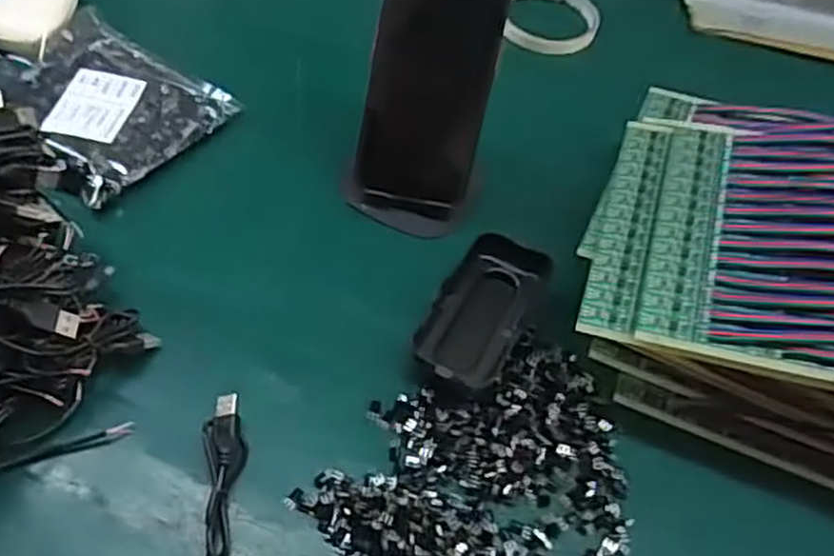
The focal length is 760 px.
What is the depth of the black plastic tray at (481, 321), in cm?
45.7
